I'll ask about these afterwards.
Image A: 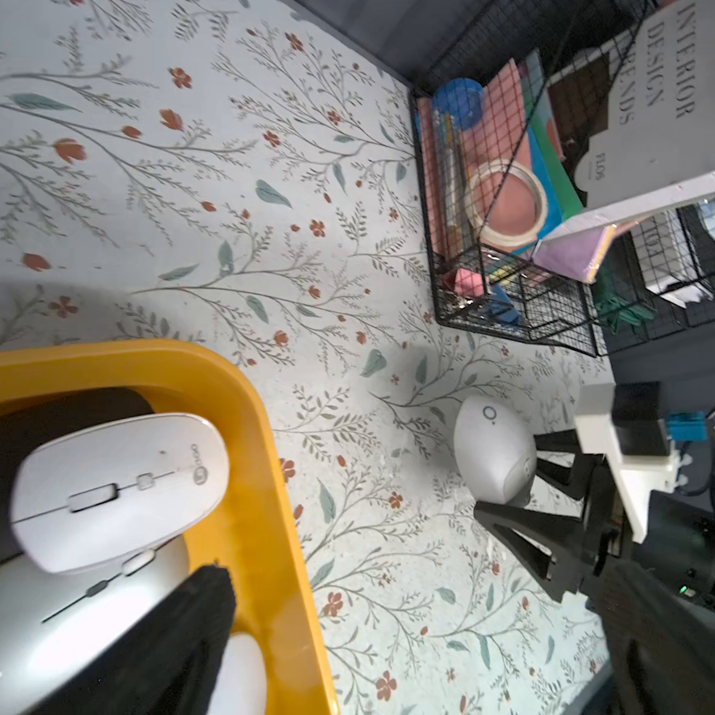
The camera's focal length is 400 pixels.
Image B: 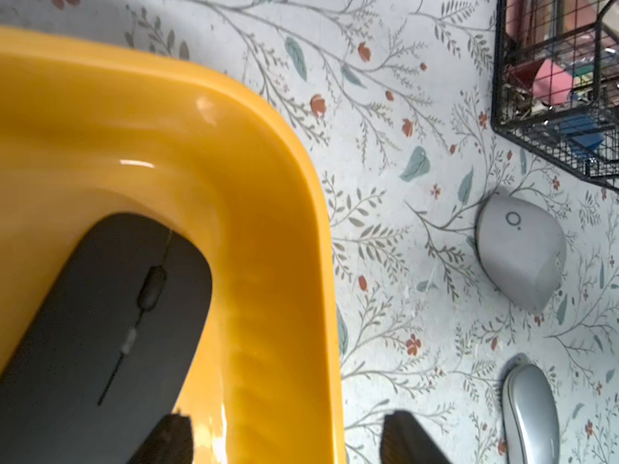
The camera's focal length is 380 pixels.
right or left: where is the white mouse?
Right.
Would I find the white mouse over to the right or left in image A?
Left.
